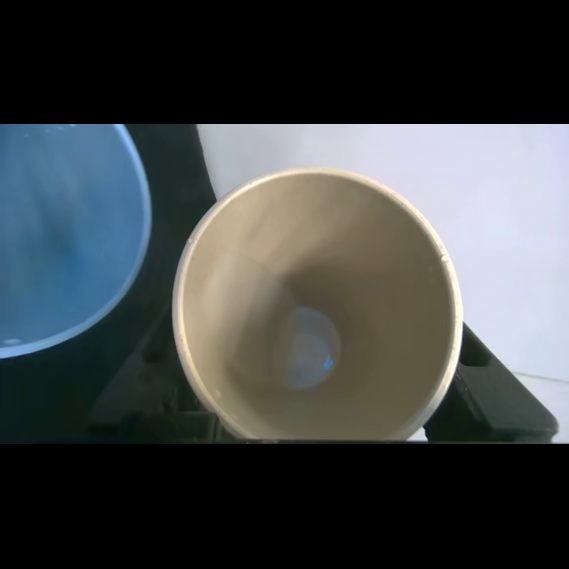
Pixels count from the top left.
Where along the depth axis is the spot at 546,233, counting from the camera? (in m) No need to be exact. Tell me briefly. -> 0.26 m or so.
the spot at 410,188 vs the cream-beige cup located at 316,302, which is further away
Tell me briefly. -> The spot at 410,188.
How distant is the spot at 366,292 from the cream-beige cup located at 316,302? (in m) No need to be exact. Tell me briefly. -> About 0.03 m apart.
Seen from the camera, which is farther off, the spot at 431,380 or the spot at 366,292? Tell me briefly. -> The spot at 366,292 is farther.
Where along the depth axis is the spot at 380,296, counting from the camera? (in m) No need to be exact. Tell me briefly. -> Maybe 0.11 m.
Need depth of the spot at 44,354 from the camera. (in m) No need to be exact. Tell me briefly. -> It's about 0.17 m away.
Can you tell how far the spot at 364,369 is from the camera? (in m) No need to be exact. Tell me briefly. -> The camera is 0.11 m from the spot at 364,369.
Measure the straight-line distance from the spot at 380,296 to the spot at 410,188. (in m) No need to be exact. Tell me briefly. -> Roughly 0.20 m in a straight line.
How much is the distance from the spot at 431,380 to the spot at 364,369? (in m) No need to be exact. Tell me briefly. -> About 0.04 m apart.
